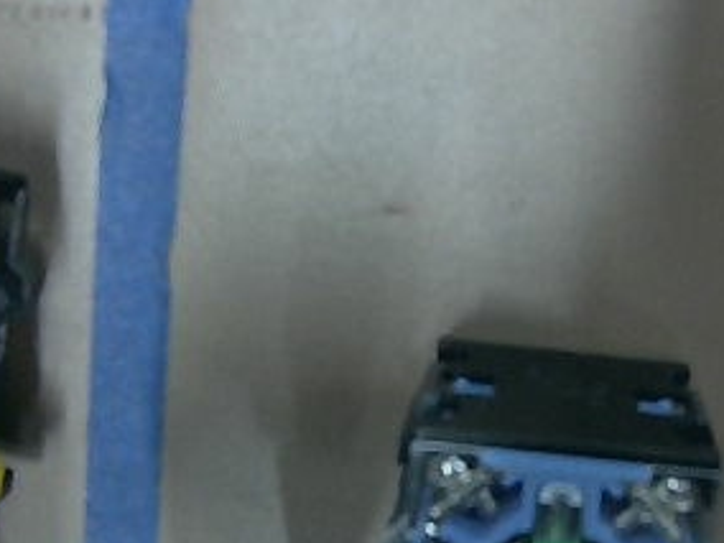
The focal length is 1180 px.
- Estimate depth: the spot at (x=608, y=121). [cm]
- around 13.9 cm
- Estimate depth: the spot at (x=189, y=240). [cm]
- around 15.2 cm
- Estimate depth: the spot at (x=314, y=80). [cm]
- around 14.3 cm
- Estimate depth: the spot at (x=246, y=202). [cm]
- around 14.9 cm
